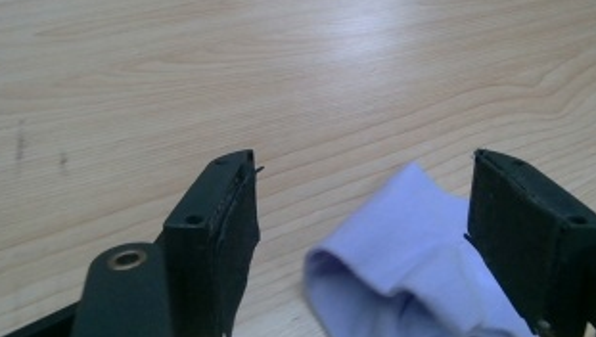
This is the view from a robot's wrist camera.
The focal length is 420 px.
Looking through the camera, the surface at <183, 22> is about 29.8 cm away.
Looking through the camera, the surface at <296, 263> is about 19.3 cm away.
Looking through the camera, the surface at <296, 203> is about 21.2 cm away.
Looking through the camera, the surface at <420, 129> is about 24.3 cm away.
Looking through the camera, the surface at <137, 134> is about 23.6 cm away.
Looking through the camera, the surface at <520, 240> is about 8.0 cm away.
